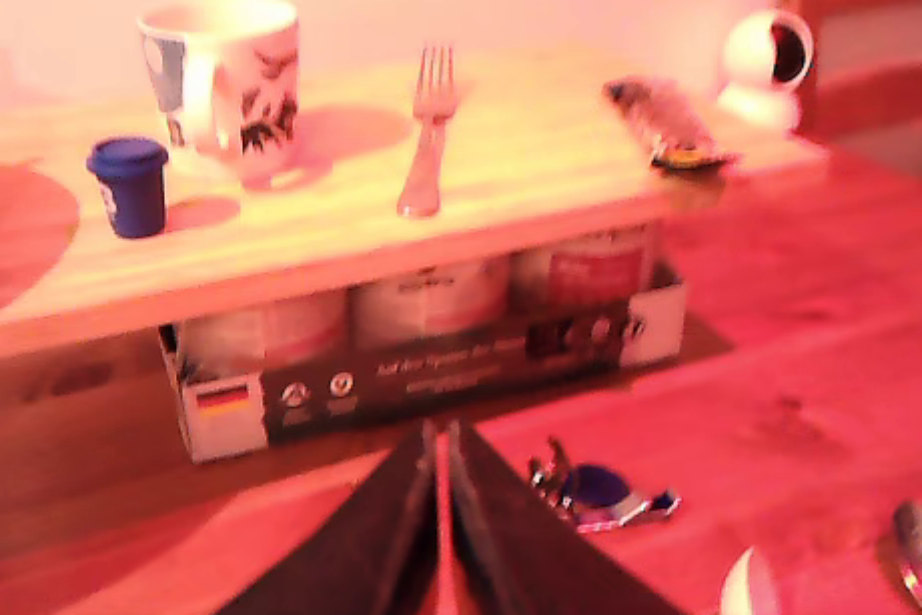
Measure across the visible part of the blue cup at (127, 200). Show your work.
Physical span ≈ 4.7 cm
Edges: (127, 137), (127, 237)
Span in pixels = 237 − 137 = 100 px
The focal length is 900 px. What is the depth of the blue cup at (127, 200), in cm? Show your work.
Depth = focal length × physical span ÷ span in pixels = 900 × 4.7 ÷ 100 = 42.3 cm
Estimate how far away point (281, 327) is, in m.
0.476
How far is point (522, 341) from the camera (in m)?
0.535
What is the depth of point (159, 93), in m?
0.478
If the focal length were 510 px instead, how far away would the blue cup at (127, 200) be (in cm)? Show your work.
Depth = focal length × physical span ÷ span in pixels = 510 × 4.7 ÷ 100 = 24.0 cm
